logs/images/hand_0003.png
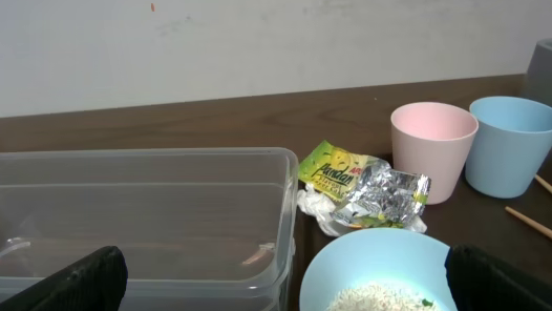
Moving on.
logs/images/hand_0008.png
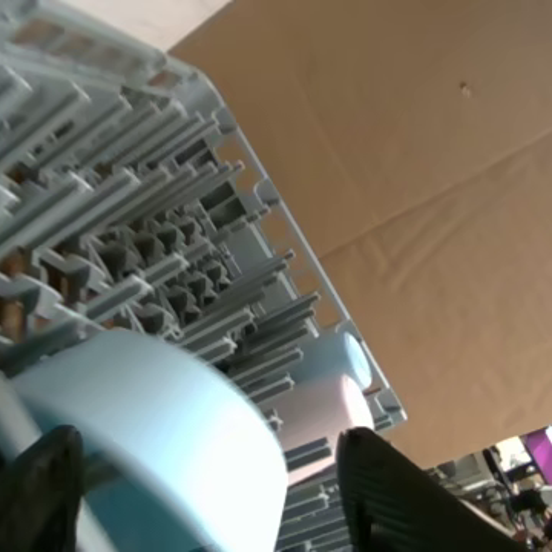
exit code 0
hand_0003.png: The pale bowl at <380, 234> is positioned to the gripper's right.
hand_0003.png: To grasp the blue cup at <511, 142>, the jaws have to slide right.
